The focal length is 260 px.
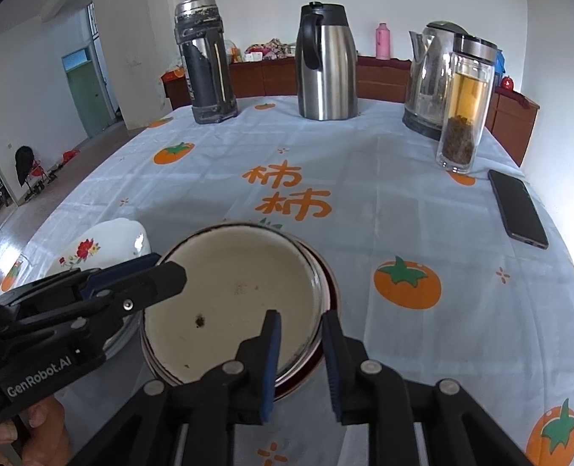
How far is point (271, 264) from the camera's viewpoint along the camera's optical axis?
0.519 ft

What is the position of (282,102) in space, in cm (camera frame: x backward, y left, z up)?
(-63.6, 1.4, 35.1)

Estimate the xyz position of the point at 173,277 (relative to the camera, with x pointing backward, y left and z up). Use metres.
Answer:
(-0.128, 0.061, -0.023)

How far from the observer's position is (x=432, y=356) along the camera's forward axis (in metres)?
0.159

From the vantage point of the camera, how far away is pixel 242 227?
0.167 m

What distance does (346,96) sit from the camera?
1.555ft

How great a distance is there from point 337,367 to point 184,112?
2.831 feet

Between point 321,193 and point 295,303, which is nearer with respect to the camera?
point 295,303

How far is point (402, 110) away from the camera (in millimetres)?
551

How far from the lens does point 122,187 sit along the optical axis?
0.412 m

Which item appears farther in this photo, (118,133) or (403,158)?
(118,133)

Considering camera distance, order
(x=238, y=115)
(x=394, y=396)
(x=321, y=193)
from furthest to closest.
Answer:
(x=238, y=115) > (x=321, y=193) > (x=394, y=396)

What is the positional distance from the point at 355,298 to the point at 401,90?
2.125 meters

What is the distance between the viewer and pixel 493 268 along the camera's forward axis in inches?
8.09

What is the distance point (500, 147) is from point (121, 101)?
448.8 centimetres

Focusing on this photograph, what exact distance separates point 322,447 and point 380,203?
0.258 m

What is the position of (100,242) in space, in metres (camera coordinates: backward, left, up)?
(-0.254, 0.224, -0.006)

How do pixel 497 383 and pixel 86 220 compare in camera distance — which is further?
pixel 86 220

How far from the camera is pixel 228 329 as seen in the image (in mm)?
140

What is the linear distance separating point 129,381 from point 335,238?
0.785ft

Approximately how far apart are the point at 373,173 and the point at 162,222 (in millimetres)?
290

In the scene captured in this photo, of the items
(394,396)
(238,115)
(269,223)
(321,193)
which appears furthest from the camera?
(238,115)

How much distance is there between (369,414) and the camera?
0.059m
